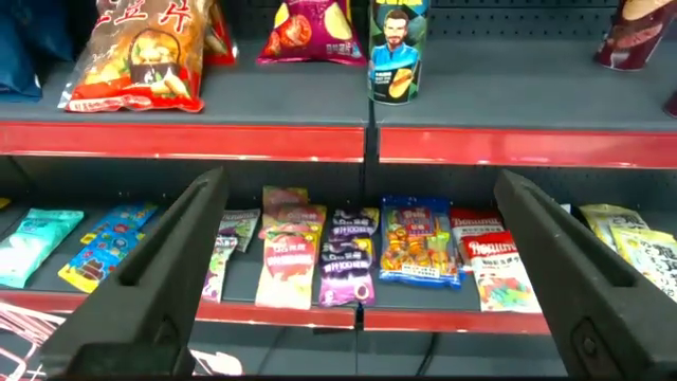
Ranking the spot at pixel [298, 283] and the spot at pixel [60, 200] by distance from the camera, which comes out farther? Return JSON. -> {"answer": "spot at pixel [60, 200]"}
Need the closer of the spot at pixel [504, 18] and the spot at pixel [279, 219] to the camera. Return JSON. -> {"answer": "spot at pixel [504, 18]"}
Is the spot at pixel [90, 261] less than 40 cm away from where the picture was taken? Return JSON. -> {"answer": false}
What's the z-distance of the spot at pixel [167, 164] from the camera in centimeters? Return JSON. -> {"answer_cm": 84.9}
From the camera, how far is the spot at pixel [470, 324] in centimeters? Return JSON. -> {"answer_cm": 68.1}
